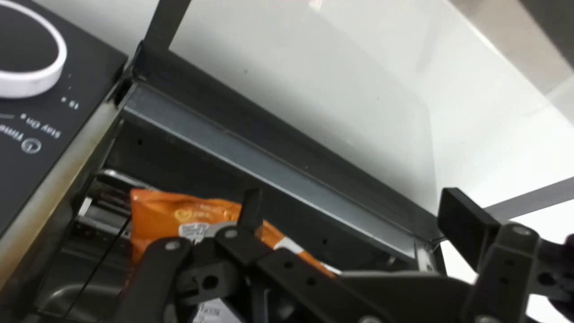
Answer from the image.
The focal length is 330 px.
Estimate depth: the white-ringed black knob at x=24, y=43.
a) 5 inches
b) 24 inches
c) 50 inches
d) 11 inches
a)
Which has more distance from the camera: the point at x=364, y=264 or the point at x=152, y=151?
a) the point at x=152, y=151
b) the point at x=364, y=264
b)
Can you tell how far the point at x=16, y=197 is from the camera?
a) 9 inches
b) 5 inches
b)
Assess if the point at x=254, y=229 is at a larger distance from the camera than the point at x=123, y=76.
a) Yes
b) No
b)
